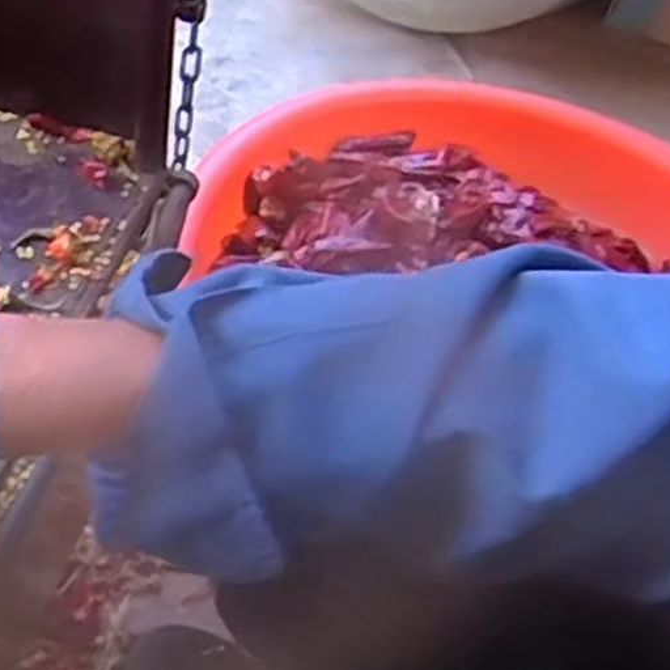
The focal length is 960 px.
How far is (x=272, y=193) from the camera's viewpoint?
852 millimetres

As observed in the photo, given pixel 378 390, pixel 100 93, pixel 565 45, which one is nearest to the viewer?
pixel 378 390

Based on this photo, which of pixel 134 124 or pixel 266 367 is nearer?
pixel 266 367

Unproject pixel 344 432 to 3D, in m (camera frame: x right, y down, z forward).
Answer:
(0.002, 0.032, 0.331)

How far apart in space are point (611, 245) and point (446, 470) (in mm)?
722

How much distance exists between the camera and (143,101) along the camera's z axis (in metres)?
0.512

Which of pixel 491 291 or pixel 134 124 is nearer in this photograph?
pixel 491 291

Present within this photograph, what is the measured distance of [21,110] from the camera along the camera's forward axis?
1.760ft

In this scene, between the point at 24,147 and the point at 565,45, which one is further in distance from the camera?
the point at 565,45

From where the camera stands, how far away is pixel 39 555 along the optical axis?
0.810 m

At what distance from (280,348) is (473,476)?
0.075 metres

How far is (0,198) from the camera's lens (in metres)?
0.506

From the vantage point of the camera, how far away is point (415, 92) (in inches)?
38.15

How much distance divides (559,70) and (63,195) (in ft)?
3.595

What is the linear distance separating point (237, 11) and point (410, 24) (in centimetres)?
24.6

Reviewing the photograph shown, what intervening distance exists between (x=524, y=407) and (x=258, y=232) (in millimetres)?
519

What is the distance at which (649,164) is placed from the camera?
0.979 m

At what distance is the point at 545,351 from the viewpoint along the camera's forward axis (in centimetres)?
33.6

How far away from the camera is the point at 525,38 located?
1396 mm

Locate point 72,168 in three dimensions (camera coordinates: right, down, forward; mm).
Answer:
(-149, -95, 525)

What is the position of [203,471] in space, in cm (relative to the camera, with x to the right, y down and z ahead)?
(-4.7, 4.7, 33.7)

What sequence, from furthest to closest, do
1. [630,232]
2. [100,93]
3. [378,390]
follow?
[630,232] > [100,93] > [378,390]

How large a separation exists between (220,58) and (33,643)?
0.821 meters
